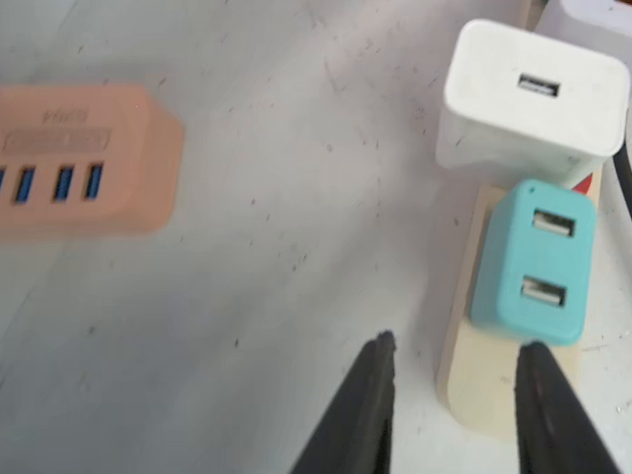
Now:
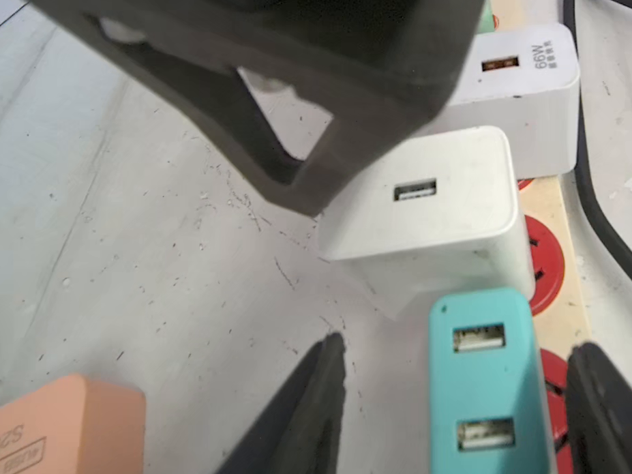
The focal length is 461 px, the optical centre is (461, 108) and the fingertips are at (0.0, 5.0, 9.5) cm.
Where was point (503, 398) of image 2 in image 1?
[562, 272]
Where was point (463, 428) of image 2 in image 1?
[525, 280]
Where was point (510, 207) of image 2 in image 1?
[617, 138]
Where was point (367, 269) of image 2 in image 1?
[473, 129]
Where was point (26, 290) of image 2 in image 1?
out of view
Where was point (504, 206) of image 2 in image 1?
[613, 134]
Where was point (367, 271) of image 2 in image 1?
[471, 130]
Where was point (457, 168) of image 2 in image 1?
[581, 83]
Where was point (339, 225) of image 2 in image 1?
[464, 82]
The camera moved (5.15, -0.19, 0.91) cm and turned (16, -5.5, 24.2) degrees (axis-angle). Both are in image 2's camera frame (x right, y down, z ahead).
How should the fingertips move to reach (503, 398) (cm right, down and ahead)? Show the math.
Same point in image 1: (562, 272)
Lens distortion: small
Corrected for the turn = (562, 272) rotated by (-16, 5.5, -24.2) degrees = (726, 362)
Disparity in x = 726 - 503 = 223 px
Pixels from centre = 726 - 461 = 265 px
Depth = (focal length * move right - pixels from centre * move ahead) / disparity = (461 * 5.15 - 265 * 0.91) / 223 = (2374.15 - 241.15) / 223 = 2133 / 223 = 9.6 cm
Right of the camera: about 0.9 cm
Down from the camera: about 5.6 cm
From the fingertips = (right, down, depth) - fingertips = (0.9, 5.6, 9.6) - (0.0, 5.0, 9.5) = (0.9, 0.6, 0.1) cm
Would the fingertips close on that exact spot? yes
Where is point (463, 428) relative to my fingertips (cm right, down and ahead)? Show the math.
Same point in image 1: (525, 280)
Lens distortion: small
Corrected for the turn = (525, 280) rotated by (-16, 5.5, -24.2) degrees = (691, 389)
Disparity in x = 691 - 463 = 228 px
Pixels from centre = 691 - 461 = 230 px
Depth = (focal length * move right - pixels from centre * move ahead) / disparity = (461 * 5.15 - 230 * 0.91) / 228 = (2374.15 - 209.3) / 228 = 2164.85 / 228 = 9.5 cm
Right of the camera: about 0.1 cm
Down from the camera: about 6.2 cm
From the fingertips = (right, down, depth) - fingertips = (0.1, 6.2, 9.5) - (0.0, 5.0, 9.5) = (0.1, 1.2, 0.0) cm
Would the fingertips close on that exact spot? yes
